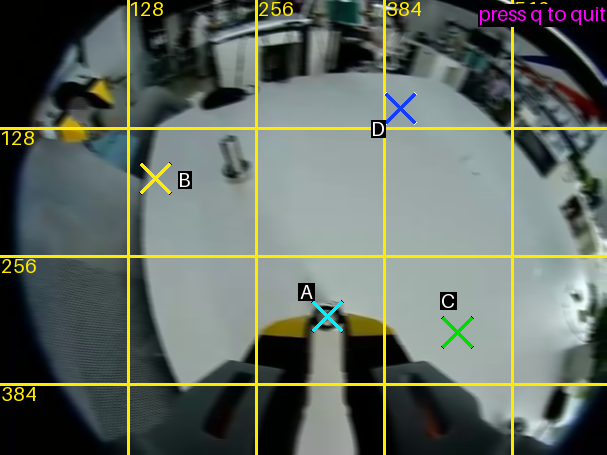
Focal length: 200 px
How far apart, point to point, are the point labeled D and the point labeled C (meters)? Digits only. 0.475
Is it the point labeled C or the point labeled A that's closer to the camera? point labeled A
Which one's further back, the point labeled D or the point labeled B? point labeled D
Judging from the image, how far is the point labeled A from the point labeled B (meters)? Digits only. 0.350
